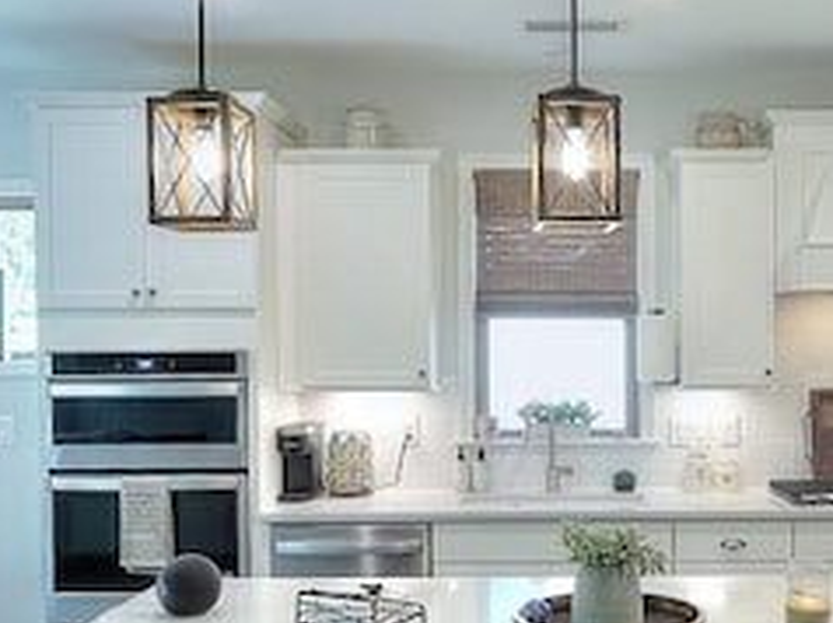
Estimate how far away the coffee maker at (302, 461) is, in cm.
444.1
